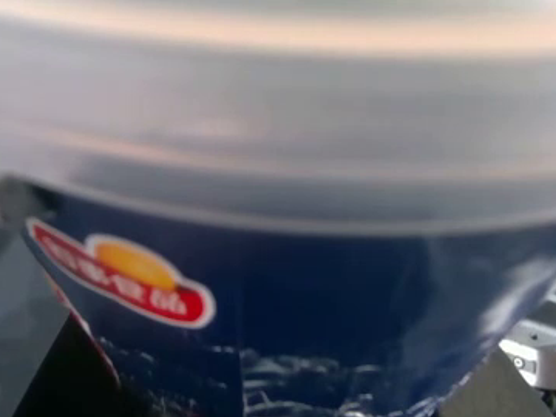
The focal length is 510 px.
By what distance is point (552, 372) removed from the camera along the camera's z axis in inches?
13.12

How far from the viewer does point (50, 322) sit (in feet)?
0.898

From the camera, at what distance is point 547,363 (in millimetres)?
338

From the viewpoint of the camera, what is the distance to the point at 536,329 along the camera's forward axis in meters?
0.350

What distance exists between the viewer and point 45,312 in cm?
27.6

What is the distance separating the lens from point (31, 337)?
264mm

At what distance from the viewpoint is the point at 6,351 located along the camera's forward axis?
0.255 meters
